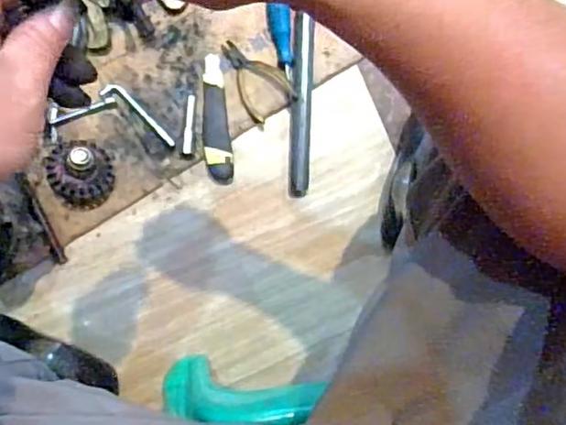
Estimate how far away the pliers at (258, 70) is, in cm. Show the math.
Edges: (221, 47), (264, 119)
Real size across the line of sight ≈ 11.4 cm
Size in the image = √((264 - 221)² + (119 - 47)²) = 84 px
Focal length ≈ 590 px
Distance from the camera = focal length × real size / size in the image = 590 × 11.4 / 84 = 80.1 cm
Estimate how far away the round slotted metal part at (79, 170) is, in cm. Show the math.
Edges: (45, 175), (115, 175)
Real size across the line of sight ≈ 9.1 cm
Size in the image = 115 - 45 = 70 px
Distance from the camera = focal length × real size / size in the image = 590 × 9.1 / 70 = 76.7 cm
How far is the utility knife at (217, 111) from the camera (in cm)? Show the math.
Edges: (205, 56), (222, 184)
Real size across the line of sight ≈ 17.2 cm
Size in the image = √((222 - 205)² + (184 - 56)²) = 129 px
Distance from the camera = focal length × real size / size in the image = 590 × 17.2 / 129 = 78.7 cm
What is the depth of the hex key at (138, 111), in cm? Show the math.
Edges: (101, 89), (175, 144)
Real size across the line of sight ≈ 12.5 cm
Size in the image = √((175 - 101)² + (144 - 89)²) = 92 px
Distance from the camera = focal length × real size / size in the image = 590 × 12.5 / 92 = 80.2 cm
